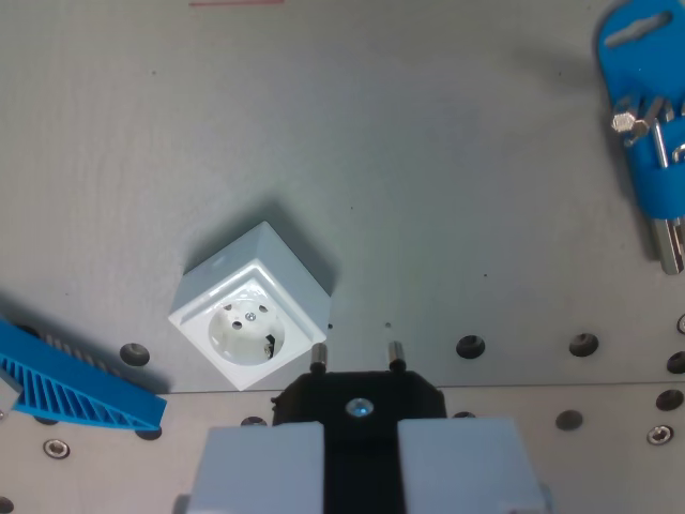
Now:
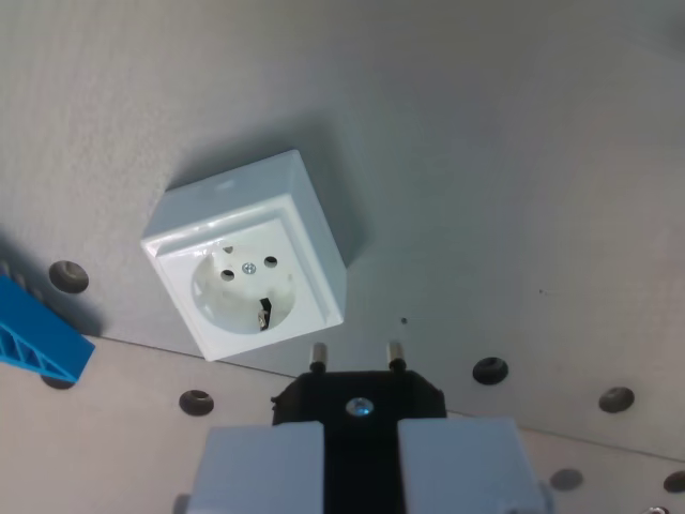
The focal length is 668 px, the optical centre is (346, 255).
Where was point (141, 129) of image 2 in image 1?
[153, 237]
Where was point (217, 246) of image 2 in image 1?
[220, 307]
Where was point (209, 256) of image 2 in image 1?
[217, 315]
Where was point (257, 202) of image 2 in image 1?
[238, 270]
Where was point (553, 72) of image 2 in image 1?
[430, 116]
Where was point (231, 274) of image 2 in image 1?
[239, 324]
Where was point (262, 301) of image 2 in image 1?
[268, 337]
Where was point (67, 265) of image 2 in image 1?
[132, 345]
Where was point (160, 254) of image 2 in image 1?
[182, 323]
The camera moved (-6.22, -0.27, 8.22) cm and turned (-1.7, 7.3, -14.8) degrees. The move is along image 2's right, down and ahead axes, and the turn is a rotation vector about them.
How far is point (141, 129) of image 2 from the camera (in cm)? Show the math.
Same point in image 1: (153, 237)
Lens distortion: small
Without the rotation = (153, 237) rotated by (1.7, -7.3, 14.8) degrees = (71, 154)
Disparity in x = 71 − 141 = -70 px
Pixels from centre = 71 − 346 = -275 px
Depth = (focal length × move right − pixels from centre × move ahead) ÷ disparity = (668 × (-6.22) − (-275) × 8.22) ÷ (-70) = (-4154.96 − (-2260.5)) ÷ (-70) = -1894.46 ÷ (-70) = 27.1 cm
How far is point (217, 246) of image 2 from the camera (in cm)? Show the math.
Same point in image 1: (220, 307)
Lens distortion: small
Without the rotation = (220, 307) rotated by (1.7, -7.3, 14.8) degrees = (123, 243)
Disparity in x = 123 − 217 = -94 px
Pixels from centre = 123 − 346 = -223 px
Depth = (focal length × move right − pixels from centre × move ahead) ÷ disparity = (668 × (-6.22) − (-223) × 8.22) ÷ (-94) = (-4154.96 − (-1833.06)) ÷ (-94) = -2321.9 ÷ (-94) = 24.7 cm
